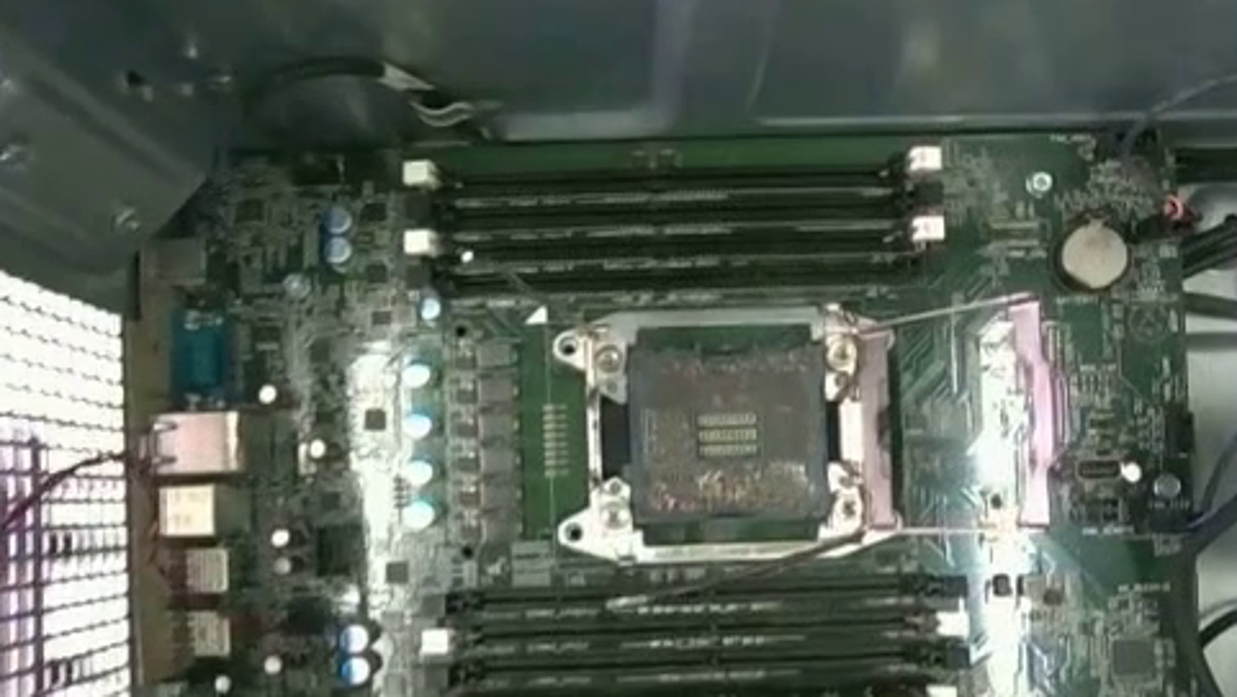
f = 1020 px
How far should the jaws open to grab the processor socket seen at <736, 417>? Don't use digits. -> Nine centimetres.
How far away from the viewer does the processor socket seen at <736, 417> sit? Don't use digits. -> Thirty-one centimetres.
